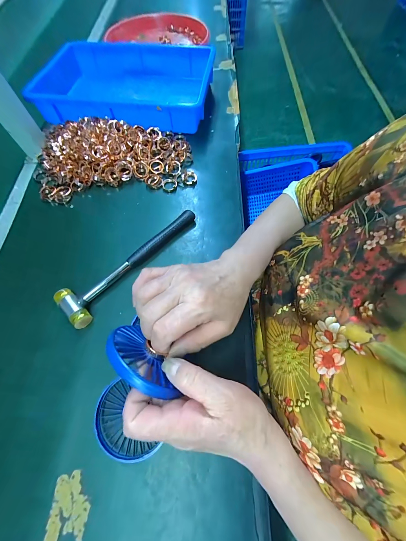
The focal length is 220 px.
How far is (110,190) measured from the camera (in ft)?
1.374

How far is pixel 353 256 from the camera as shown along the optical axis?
0.188 metres

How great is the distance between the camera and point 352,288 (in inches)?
7.17

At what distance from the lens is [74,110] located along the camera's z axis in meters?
0.448

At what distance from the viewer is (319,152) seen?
0.956 meters

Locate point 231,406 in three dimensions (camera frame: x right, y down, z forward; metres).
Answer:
(0.021, 0.100, 0.165)

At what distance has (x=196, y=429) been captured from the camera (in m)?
0.160

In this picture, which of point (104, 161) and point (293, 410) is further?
point (104, 161)

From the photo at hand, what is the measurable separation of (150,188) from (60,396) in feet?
1.136

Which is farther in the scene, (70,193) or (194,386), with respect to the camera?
(70,193)

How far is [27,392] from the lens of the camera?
0.281 m

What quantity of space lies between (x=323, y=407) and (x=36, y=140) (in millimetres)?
611

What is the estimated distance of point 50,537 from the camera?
227mm

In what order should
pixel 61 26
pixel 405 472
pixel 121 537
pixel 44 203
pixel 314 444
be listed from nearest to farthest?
pixel 405 472, pixel 314 444, pixel 121 537, pixel 44 203, pixel 61 26

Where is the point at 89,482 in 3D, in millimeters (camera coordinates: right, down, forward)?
(-124, 232, 245)

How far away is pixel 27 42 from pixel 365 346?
1.862 meters

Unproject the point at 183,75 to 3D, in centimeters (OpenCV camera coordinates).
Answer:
(-4.7, -46.7, 53.6)

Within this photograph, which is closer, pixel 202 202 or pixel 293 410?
pixel 293 410

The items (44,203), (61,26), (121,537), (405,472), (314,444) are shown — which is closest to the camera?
(405,472)

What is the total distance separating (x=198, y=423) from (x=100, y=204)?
1.267 ft

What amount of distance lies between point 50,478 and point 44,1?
5.348 feet

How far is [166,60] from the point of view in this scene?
1.683ft

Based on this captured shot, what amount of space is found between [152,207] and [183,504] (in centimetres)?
40.5
